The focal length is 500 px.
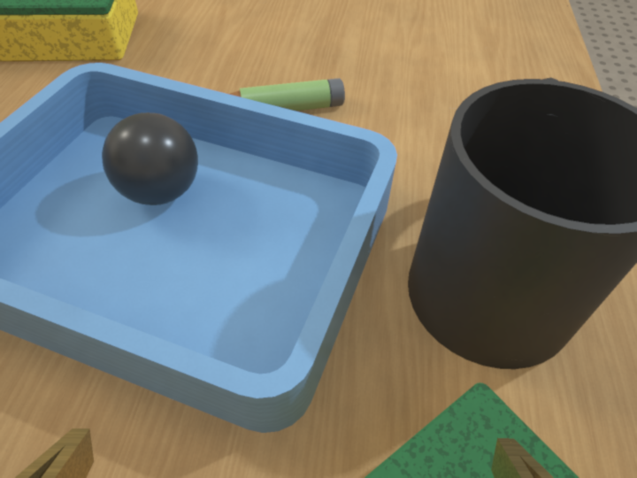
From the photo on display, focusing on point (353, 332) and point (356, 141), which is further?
point (356, 141)

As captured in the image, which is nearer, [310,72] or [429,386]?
[429,386]

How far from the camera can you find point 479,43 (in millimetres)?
357

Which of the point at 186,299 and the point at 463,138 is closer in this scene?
the point at 463,138

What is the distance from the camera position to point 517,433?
5.81 inches

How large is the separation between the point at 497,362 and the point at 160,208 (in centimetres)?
16.7

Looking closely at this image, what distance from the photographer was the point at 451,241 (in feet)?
0.56

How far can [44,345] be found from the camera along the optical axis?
0.20m

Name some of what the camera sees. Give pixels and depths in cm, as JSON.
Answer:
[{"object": "mug", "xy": [513, 253], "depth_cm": 15.0}, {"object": "marker", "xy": [298, 94], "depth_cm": 29.0}, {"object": "sponge", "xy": [65, 29], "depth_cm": 31.1}, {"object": "tray", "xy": [190, 250], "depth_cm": 22.9}, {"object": "ball", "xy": [149, 158], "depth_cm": 21.5}]

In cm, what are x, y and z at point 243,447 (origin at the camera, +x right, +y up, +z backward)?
(-2.7, -7.4, -17.8)

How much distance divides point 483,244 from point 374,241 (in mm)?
87

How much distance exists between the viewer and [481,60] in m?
0.34

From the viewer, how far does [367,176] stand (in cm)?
25.2

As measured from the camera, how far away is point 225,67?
1.081 ft

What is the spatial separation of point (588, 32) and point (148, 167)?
2.18m

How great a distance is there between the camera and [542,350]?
0.19 m

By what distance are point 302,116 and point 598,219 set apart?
5.45 inches

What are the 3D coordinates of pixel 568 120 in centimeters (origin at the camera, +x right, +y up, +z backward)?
(9.3, 4.4, -18.6)
